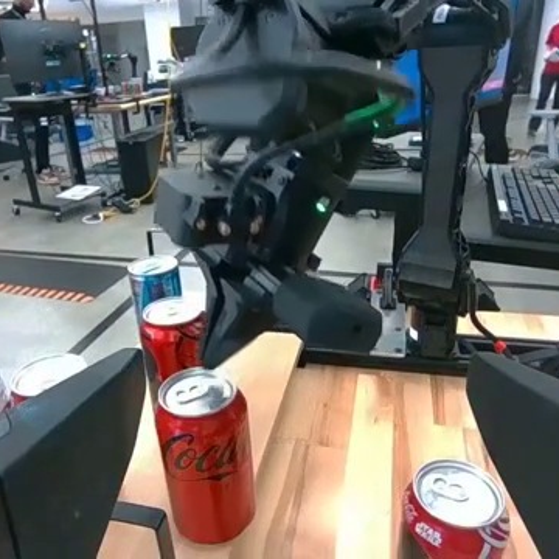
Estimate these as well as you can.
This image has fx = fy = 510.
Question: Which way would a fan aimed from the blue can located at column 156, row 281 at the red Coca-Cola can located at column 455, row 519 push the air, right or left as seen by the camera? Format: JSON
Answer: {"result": "right"}

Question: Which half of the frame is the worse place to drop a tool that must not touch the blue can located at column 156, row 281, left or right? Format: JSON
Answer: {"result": "left"}

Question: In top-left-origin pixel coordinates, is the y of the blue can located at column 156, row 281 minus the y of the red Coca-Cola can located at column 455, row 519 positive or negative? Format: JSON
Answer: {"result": "negative"}

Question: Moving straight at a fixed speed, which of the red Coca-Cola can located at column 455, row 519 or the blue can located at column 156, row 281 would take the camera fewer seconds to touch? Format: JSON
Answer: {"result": "the red Coca-Cola can"}

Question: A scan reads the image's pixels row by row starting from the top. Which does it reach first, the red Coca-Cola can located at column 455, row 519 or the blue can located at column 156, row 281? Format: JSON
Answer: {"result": "the blue can"}

